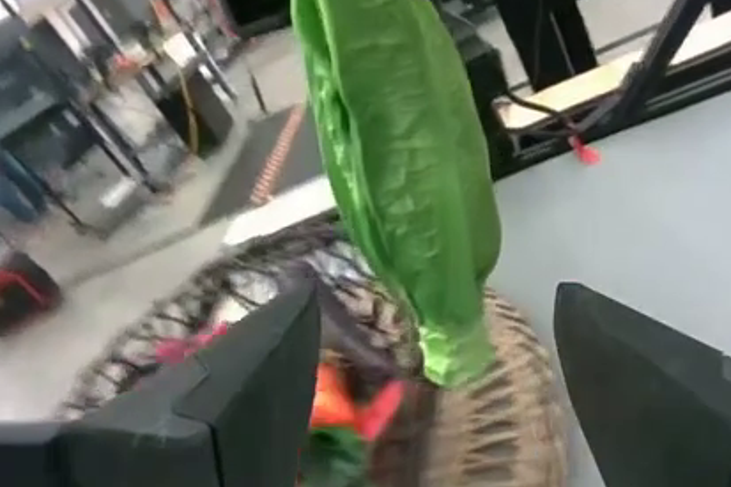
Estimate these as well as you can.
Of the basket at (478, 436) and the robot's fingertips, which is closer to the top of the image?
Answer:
the robot's fingertips
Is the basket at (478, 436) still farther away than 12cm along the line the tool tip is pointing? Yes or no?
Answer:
yes
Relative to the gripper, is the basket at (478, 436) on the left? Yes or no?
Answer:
no
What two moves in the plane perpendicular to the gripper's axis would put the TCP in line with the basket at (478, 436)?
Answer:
right: 4.8cm / down: 21.1cm
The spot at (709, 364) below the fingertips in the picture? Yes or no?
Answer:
yes
